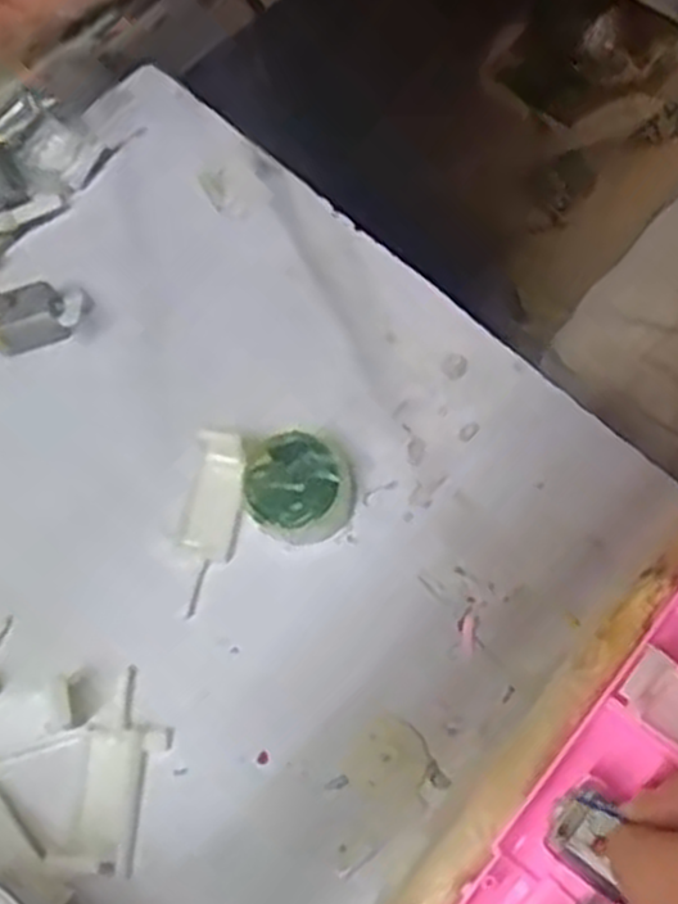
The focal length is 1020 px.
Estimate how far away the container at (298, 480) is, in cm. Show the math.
Edges: (241, 487), (354, 487)
Physical span ~ 3.6 cm
Span in the image = 354 - 241 = 113 px
Distance from the camera = focal length * physical span / span in the image = 1020 * 3.6 / 113 = 32.5 cm
